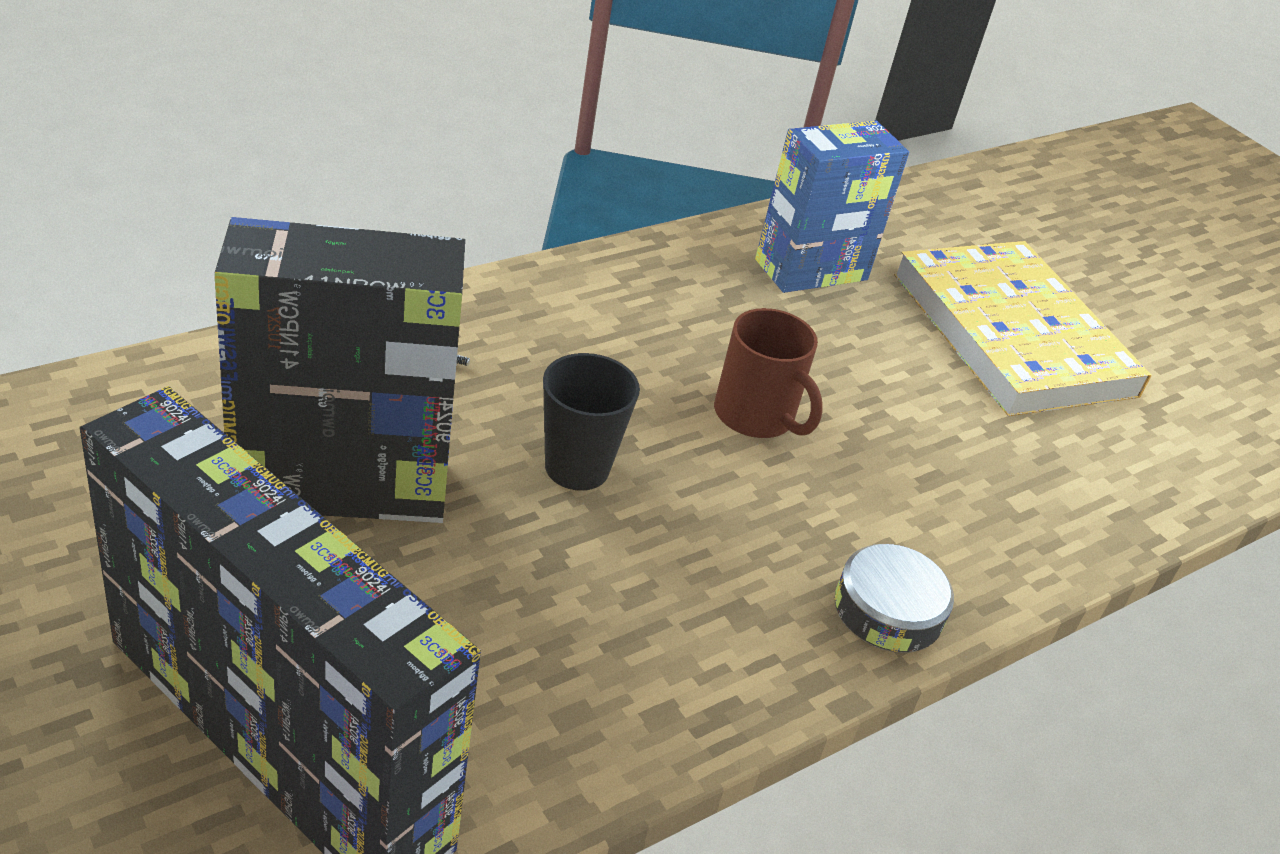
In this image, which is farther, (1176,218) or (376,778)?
(1176,218)

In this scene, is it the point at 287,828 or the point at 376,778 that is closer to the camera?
the point at 376,778

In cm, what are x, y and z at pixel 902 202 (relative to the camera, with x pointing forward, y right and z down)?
(150.9, 29.3, -25.0)

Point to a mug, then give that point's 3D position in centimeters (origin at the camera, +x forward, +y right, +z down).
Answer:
(766,382), at (112.7, 10.5, -3.7)

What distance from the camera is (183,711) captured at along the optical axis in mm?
871

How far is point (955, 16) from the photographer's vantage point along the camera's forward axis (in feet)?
11.067

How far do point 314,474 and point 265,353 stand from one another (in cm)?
11.5

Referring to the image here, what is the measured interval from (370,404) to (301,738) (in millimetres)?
270

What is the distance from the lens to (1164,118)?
1781 mm

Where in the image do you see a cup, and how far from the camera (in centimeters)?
[585,434], 103.2 centimeters

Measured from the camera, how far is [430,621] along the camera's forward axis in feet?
2.333

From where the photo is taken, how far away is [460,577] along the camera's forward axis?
996 millimetres

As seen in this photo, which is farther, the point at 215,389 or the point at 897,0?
the point at 897,0

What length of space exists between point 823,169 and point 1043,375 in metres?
0.279

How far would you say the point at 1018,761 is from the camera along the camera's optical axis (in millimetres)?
2092

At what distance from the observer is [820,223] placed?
129.4 centimetres

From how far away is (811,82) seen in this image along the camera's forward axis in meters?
3.748

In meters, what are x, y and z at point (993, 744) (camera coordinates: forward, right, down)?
(2.110, 0.551, 0.495)

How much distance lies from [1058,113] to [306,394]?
10.982ft
